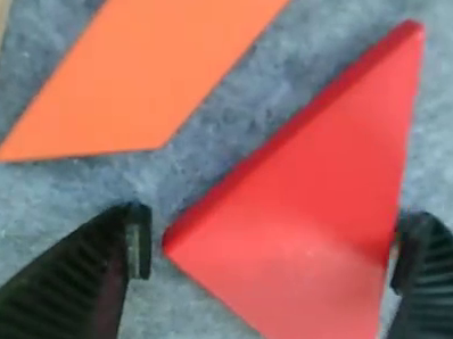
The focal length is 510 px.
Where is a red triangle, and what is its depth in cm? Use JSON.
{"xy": [319, 205], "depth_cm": 10.5}
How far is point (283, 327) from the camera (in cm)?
11.6
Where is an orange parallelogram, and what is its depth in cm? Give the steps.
Location: (161, 58)
Edges: (105, 3), (209, 93)
Size in the image = √((209 - 105)² + (93 - 3)²) = 138 px
True size ≈ 2.5 cm
Depth = focal length × true size / size in the image = 510 × 2.5 / 138 = 9.2 cm
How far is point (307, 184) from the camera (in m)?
0.104
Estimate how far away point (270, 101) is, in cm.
10.6
